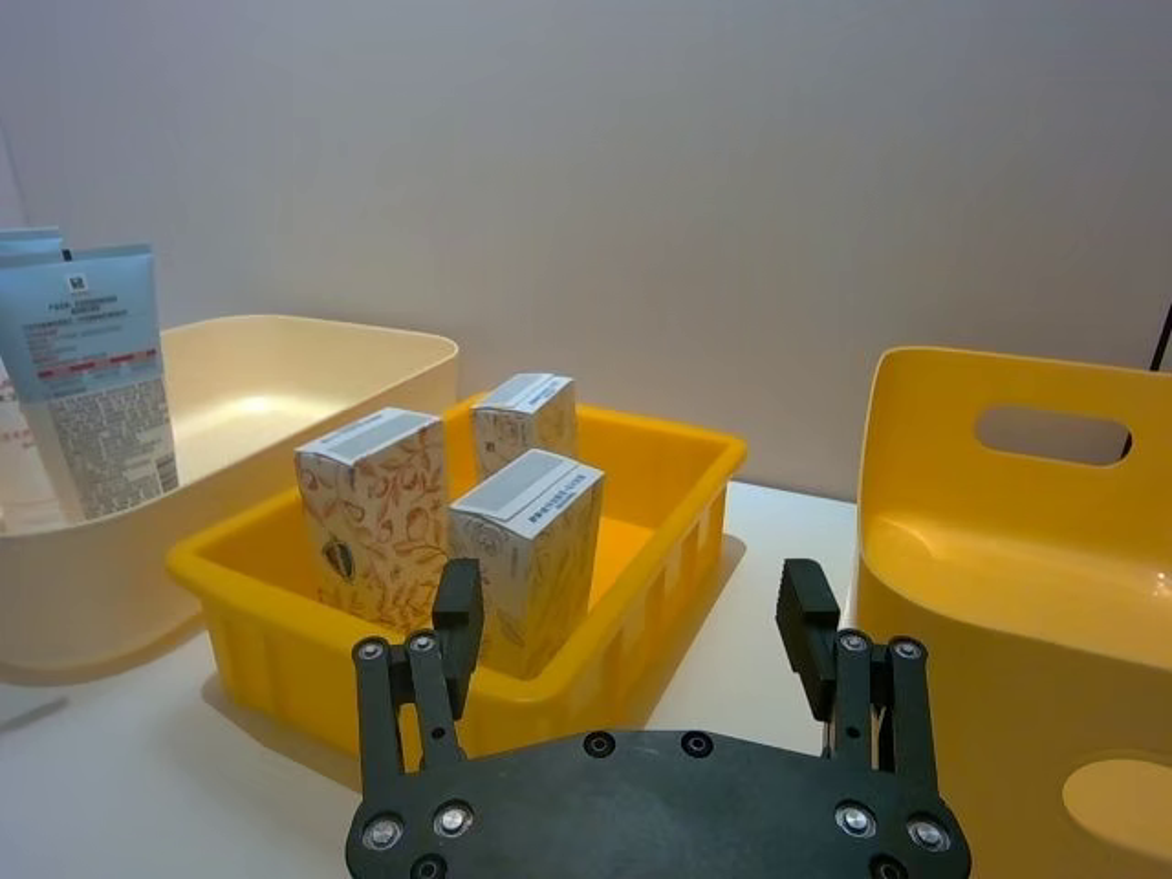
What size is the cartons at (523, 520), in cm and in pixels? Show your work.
Real size ≈ 7.7 cm
Endpoints: (508, 640), (533, 449)
Size in the image = √((533 − 508)² + (640 − 449)²) = 193 px
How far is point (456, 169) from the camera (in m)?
0.53
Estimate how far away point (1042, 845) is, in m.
0.21
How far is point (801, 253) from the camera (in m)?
0.46
